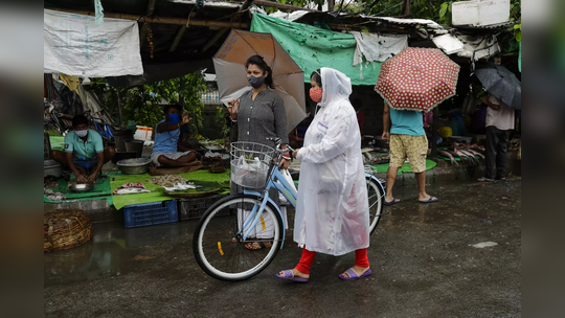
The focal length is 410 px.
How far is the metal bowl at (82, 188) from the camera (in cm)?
626.4
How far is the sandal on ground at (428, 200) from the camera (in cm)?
702.0
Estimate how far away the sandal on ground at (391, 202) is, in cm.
694.5
